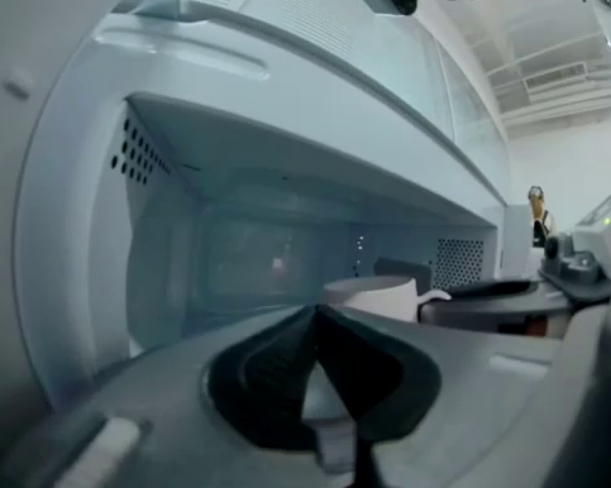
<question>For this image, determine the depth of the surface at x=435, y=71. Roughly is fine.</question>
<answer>770 millimetres</answer>
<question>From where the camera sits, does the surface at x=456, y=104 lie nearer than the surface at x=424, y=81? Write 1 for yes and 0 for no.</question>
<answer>0</answer>
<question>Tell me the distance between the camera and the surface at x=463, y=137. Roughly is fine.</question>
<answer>938 millimetres</answer>
